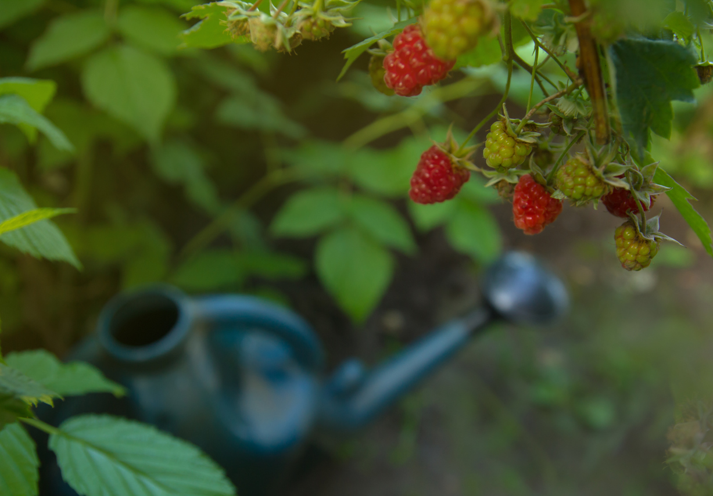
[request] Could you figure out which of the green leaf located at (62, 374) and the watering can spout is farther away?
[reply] The watering can spout, by depth.
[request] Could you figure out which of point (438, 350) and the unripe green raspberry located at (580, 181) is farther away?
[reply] Point (438, 350), by depth.
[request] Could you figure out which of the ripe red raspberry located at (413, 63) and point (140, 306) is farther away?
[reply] Point (140, 306), by depth.
